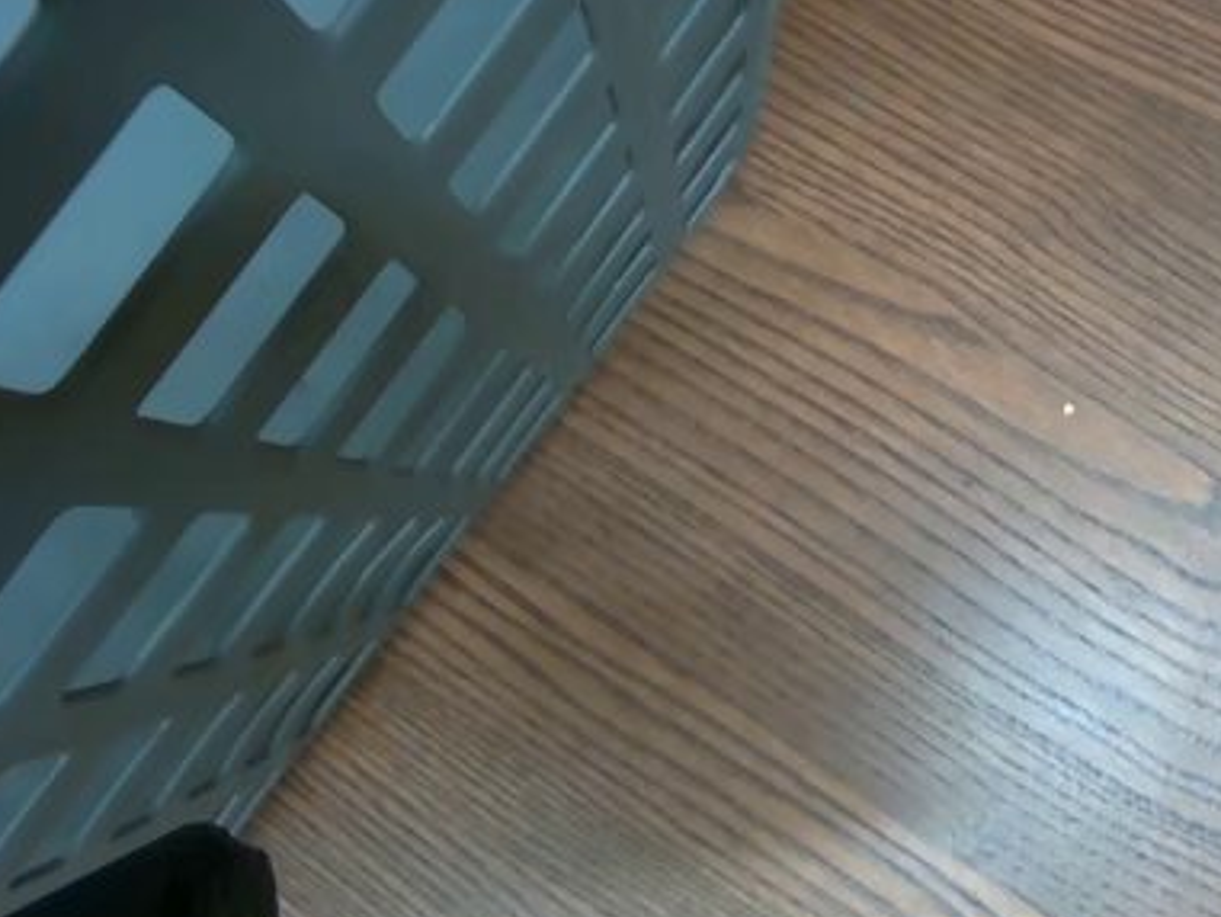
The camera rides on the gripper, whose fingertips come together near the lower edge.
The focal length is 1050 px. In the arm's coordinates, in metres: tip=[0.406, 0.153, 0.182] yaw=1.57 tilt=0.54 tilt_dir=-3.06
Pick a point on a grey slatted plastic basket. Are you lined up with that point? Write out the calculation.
Grey slatted plastic basket: at (267, 242)
Spot straight below the gripper: (779, 703)
Gap right in the image ≈ -0.053 m
Gap up in the image ≈ 0.064 m
Image right, in the arm's axes = (cos(yaw), sin(yaw)) = (cos(1.57), sin(1.57)) = (0.001, 1.000)
Image up, in the arm's axes = (-sin(yaw), cos(yaw)) = (-1.000, 0.001)
Move = gap right × image right + gap up × image up = -0.053 × (0.001, 1.000) + 0.064 × (-1.000, 0.001) = (-0.064, -0.053) m
New position = tip + move = (0.406, 0.153) + (-0.064, -0.053) = (0.342, 0.100) m
Distance to move = √((-0.064)² + (-0.053)²) = 0.083 m
Lined up (within 0.02 m)? 0.083 ≥ 0.02, so no
